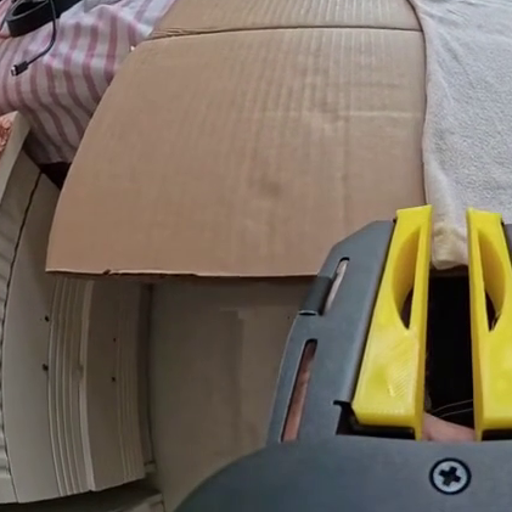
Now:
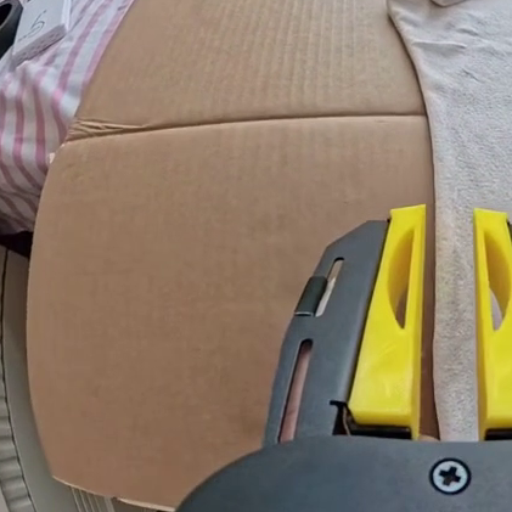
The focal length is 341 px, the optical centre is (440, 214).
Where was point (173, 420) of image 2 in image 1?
[198, 187]
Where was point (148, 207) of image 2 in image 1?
[215, 66]
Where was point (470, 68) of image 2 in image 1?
[453, 9]
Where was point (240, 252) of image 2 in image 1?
[283, 86]
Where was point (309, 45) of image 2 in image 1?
out of view
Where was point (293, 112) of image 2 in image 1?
[327, 24]
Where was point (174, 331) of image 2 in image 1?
[220, 129]
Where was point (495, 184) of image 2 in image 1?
[469, 63]
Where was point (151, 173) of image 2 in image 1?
[220, 50]
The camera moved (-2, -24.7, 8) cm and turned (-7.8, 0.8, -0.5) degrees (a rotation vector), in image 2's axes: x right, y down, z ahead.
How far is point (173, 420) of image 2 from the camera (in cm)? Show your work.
Same point in image 1: (198, 187)
Lens distortion: too large to triangulate
Depth ≈ 20.7 cm
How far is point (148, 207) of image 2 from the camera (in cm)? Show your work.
Same point in image 1: (215, 66)
Lens distortion: too large to triangulate
Depth ≈ 26.6 cm
